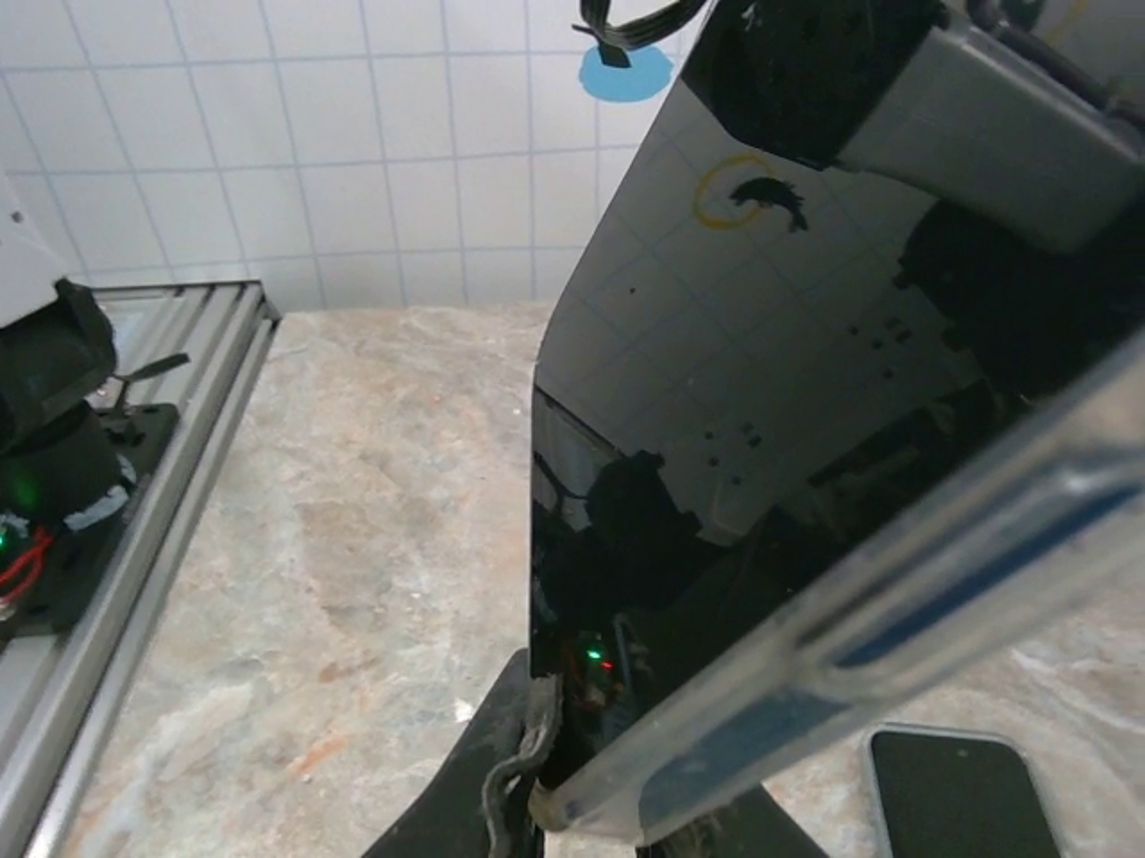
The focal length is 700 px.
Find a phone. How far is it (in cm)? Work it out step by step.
Position in the image: (956, 794)
Opposite edges: (875, 791), (1036, 791)
Apparent size = 1036 - 875 = 161 px
Actual size: about 6.9 cm
Distance = focal length * actual size / apparent size = 700 * 6.9 / 161 = 30.0 cm
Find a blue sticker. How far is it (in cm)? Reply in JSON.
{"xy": [637, 81], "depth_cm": 62.6}
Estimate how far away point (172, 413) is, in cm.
50.5
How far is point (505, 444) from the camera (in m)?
0.501
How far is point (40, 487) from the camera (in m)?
0.388
